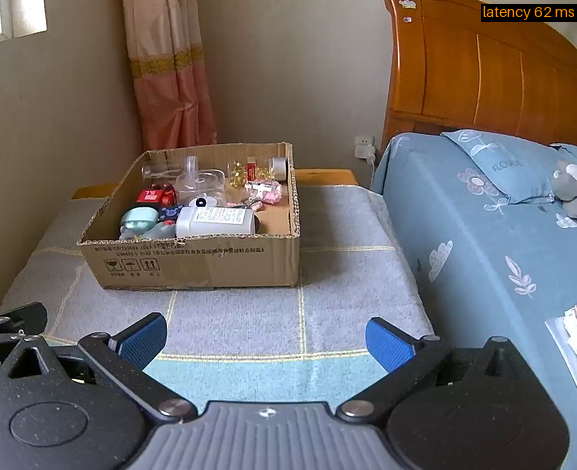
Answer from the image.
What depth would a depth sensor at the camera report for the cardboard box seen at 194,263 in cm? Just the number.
32

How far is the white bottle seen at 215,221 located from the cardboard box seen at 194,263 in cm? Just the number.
5

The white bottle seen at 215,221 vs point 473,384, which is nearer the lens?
point 473,384

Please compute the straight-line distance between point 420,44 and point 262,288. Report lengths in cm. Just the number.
105

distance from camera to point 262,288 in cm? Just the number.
35

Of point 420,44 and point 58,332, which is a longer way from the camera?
point 420,44

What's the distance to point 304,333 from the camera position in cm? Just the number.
31

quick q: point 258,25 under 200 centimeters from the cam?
Yes

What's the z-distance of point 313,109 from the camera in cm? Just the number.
120

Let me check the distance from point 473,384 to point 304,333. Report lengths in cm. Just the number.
26

